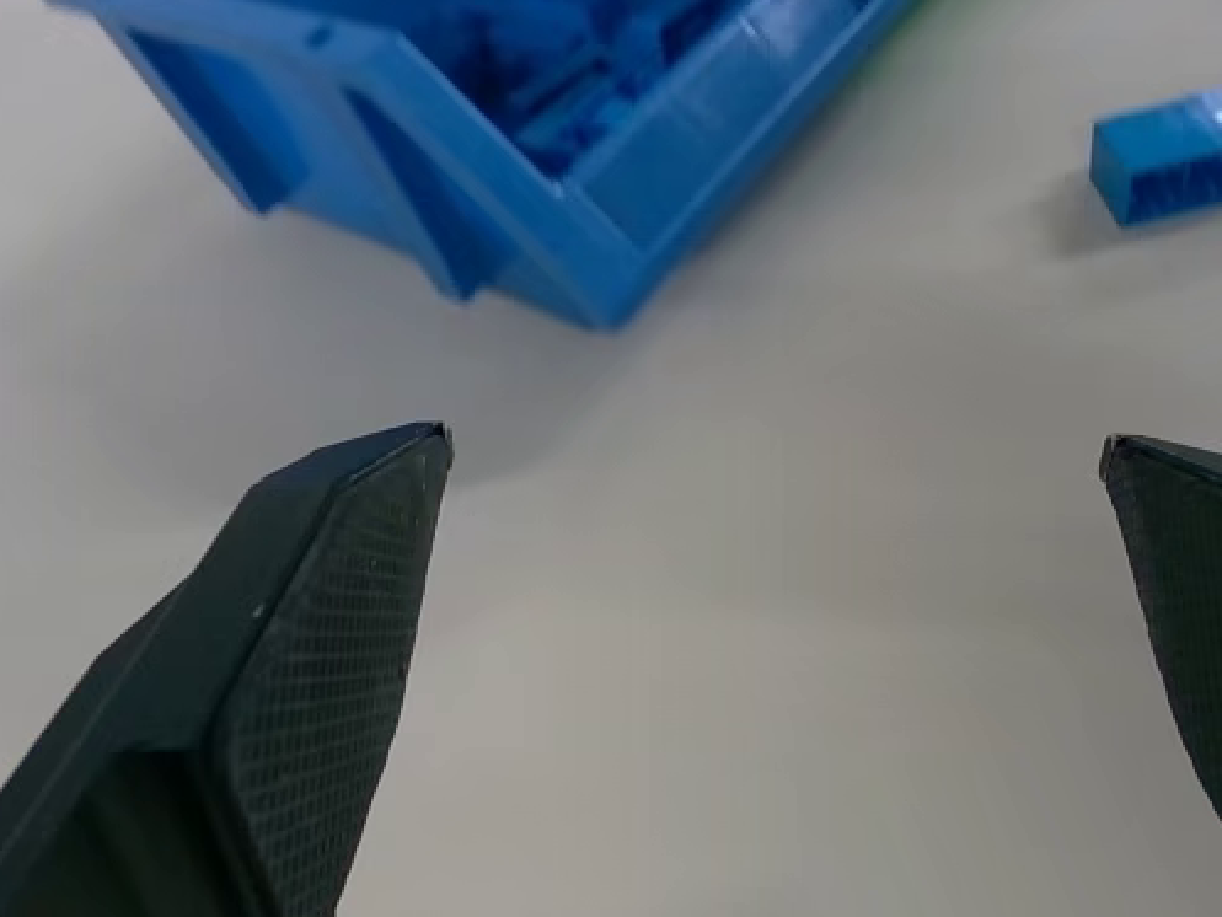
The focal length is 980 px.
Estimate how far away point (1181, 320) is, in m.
0.190
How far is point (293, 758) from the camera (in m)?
0.065
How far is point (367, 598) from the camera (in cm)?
7.8
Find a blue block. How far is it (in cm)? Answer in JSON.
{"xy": [1198, 151], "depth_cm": 19.6}
